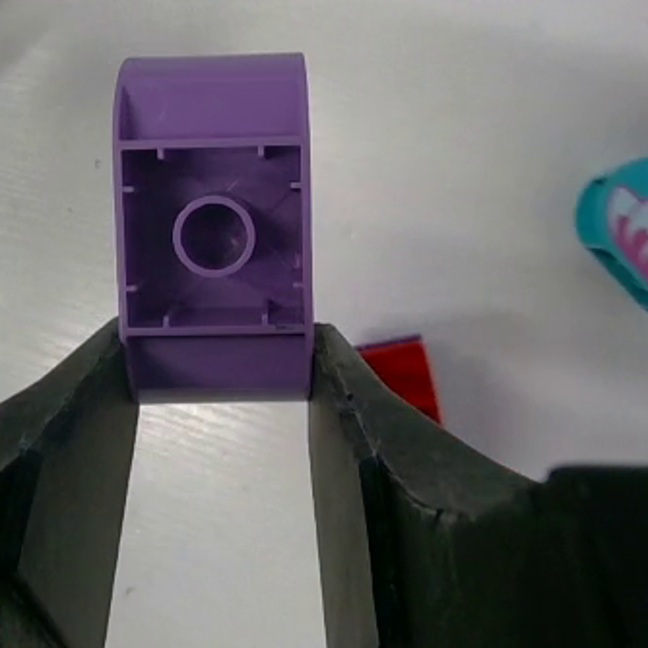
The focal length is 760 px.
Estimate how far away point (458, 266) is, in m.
0.289
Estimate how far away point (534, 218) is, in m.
0.284
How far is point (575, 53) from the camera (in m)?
0.280
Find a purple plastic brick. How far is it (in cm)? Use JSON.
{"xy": [210, 129], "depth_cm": 12.4}
